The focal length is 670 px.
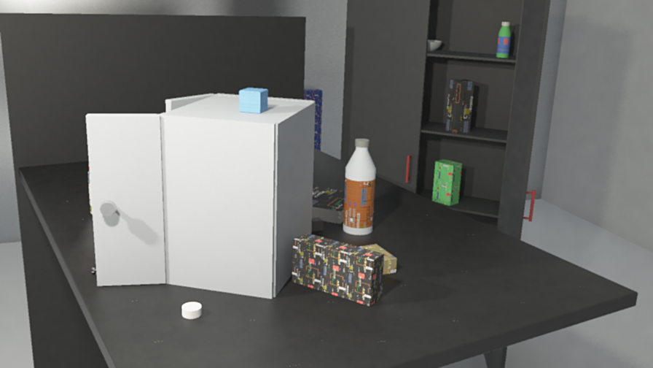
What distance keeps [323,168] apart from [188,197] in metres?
0.90

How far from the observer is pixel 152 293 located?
3.832 feet

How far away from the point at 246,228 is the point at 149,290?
212mm

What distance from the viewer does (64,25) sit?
187.5cm

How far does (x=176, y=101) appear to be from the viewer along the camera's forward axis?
127.2 cm

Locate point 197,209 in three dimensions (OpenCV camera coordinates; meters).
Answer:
(-0.223, 0.045, 1.152)

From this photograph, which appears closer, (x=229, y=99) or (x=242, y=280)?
(x=242, y=280)

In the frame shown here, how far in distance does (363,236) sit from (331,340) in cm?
46.2

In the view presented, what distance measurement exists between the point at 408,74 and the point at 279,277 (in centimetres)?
155.8

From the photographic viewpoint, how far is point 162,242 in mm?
1179

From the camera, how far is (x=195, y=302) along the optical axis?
3.635ft

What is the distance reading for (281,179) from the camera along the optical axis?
44.76 inches

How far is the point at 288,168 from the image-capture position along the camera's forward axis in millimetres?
1173

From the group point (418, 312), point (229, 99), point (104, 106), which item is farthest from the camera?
point (104, 106)

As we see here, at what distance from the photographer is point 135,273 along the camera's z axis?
1.19m

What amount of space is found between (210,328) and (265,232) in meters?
0.18

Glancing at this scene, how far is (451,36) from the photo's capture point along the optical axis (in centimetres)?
267.6

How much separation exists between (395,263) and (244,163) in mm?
373

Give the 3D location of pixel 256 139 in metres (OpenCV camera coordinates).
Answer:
(-0.115, -0.073, 1.091)

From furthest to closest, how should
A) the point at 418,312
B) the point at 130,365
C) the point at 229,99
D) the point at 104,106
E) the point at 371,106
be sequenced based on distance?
the point at 371,106 → the point at 104,106 → the point at 229,99 → the point at 418,312 → the point at 130,365

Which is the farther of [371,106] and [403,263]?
[371,106]

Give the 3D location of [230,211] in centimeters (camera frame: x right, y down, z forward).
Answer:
(-16.4, 4.7, 113.7)
